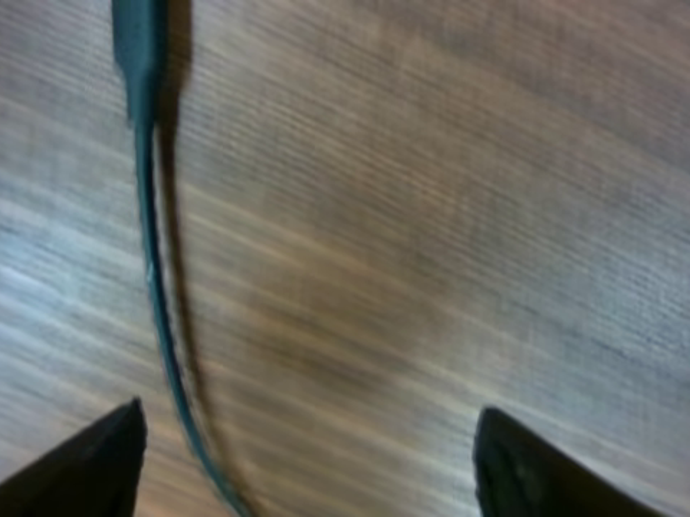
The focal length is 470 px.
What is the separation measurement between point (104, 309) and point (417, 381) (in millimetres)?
81

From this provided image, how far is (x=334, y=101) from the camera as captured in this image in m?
0.099

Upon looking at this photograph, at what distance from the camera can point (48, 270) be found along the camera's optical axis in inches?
4.38

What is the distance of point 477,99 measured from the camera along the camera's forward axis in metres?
0.098

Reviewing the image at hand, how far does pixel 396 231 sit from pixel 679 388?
77 millimetres

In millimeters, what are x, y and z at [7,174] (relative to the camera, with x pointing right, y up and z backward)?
(-80, 20, -105)

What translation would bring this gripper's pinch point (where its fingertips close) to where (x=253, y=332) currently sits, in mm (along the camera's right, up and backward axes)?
(-15, 16, -20)

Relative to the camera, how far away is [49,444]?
0.126 metres

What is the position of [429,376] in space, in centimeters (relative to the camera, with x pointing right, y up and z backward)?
(2.0, -2.9, -11.7)

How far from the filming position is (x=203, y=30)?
95 millimetres

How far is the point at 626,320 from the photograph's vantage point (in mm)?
111

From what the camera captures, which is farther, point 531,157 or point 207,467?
point 207,467

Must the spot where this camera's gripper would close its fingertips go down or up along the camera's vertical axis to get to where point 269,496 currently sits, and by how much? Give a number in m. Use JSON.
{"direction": "down", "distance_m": 0.032}

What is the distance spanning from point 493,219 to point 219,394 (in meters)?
0.080

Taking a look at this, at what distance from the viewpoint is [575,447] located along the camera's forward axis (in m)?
0.121

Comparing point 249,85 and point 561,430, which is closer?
point 249,85

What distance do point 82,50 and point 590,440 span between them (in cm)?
15.0

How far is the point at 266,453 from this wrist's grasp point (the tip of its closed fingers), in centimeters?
3.8

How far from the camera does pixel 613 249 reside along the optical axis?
10.6cm

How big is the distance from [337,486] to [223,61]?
11.1 centimetres

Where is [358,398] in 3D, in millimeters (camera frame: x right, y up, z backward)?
(3, -36, -119)

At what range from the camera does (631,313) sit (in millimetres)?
110

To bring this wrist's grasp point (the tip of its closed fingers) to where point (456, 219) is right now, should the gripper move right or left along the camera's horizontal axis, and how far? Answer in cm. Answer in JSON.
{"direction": "right", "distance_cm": 3.2}

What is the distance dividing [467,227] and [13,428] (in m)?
0.135

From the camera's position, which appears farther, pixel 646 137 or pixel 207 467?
pixel 207 467
